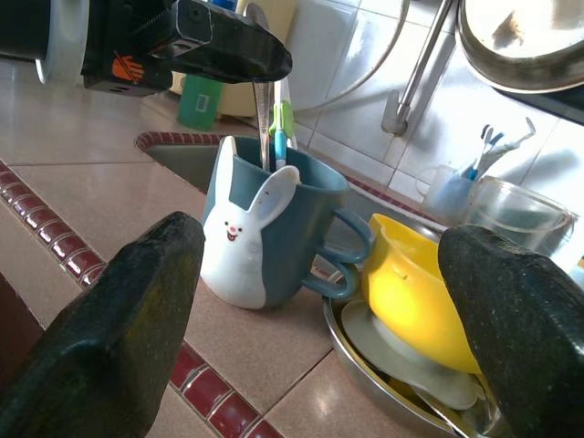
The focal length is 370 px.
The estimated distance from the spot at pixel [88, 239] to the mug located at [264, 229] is 0.13 m.
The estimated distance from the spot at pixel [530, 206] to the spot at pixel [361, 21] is 0.44 m.
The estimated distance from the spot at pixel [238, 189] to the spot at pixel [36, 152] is 0.25 m.
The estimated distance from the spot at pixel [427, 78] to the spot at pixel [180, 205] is 0.50 m.
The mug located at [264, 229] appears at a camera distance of 0.20 m.
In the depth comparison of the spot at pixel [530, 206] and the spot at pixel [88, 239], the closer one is the spot at pixel [88, 239].
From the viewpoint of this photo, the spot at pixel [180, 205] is 0.34 m away.
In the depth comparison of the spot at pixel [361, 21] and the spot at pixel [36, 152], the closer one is the spot at pixel [36, 152].
